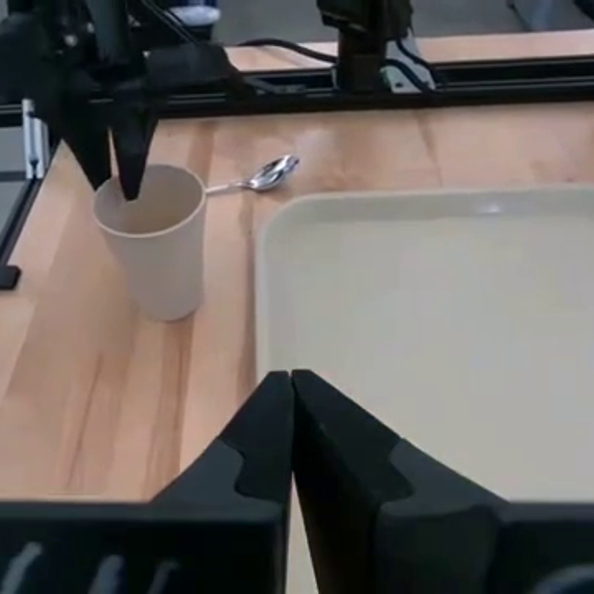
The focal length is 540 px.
For the cup, the width is 6.8 centimetres.
A ruler laid along the cup would read about 11.4 centimetres.
Along the camera's viewing axis, the cup is 35.0 centimetres out.
Of the spoon and the tray, the one with the larger depth is the spoon.
